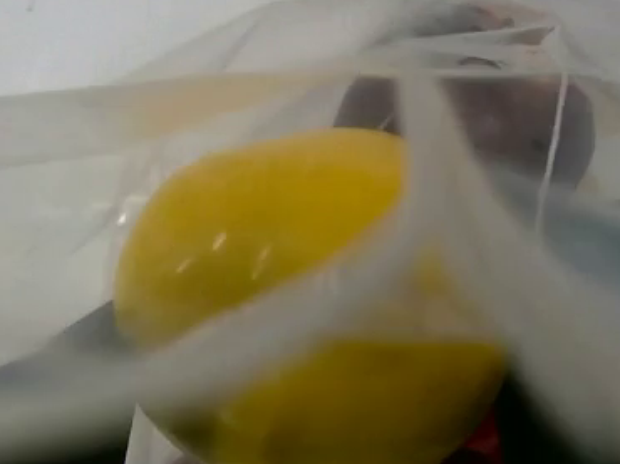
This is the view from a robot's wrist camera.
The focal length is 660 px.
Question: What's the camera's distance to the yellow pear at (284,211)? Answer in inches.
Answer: 3.6 inches

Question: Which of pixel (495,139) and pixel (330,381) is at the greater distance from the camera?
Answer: Pixel (495,139)

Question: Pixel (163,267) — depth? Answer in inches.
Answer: 3.7 inches

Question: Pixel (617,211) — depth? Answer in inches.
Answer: 8.7 inches

